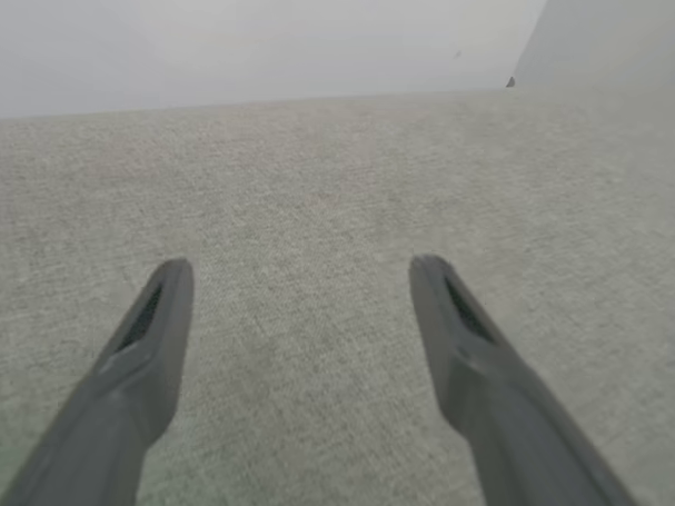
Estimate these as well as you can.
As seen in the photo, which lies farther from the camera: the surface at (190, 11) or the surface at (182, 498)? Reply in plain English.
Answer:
The surface at (190, 11), I'd say.
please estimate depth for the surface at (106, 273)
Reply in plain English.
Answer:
The surface at (106, 273) sits about 6.0 inches away.
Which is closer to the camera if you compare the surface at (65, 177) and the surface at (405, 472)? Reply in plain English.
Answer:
That would be the surface at (405, 472).
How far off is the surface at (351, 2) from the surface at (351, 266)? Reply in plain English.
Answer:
Close to 14.5 inches.
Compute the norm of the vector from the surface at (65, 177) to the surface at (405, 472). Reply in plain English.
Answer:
Estimated: 5.6 inches.
